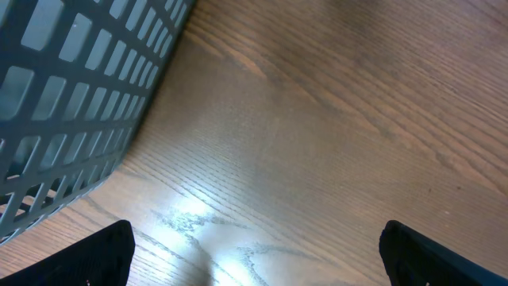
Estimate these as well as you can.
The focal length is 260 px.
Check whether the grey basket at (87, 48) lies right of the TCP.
no
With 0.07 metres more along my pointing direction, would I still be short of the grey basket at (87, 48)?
yes
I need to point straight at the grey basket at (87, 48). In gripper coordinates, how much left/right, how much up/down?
0.099 metres to the left, 0.056 metres up
